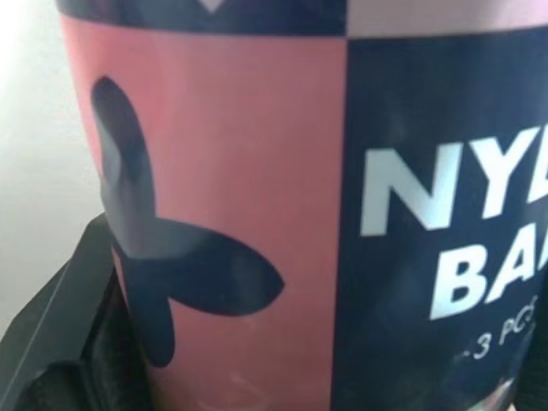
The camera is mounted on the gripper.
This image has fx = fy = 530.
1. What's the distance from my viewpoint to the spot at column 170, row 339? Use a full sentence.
The distance from the camera to the spot at column 170, row 339 is 58 mm.
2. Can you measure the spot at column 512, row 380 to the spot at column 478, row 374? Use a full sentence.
The spot at column 512, row 380 and the spot at column 478, row 374 sit about 10 mm from each other.
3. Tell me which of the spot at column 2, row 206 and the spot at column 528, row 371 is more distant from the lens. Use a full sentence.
When the spot at column 2, row 206 and the spot at column 528, row 371 are compared by camera distance, the farther is the spot at column 2, row 206.
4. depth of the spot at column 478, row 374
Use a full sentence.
Measured from the camera, the spot at column 478, row 374 is 60 mm away.
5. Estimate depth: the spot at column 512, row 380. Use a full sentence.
From the viewpoint of this photo, the spot at column 512, row 380 is 67 mm away.
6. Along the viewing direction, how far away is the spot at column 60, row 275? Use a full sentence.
The camera depth at the spot at column 60, row 275 is 69 mm.
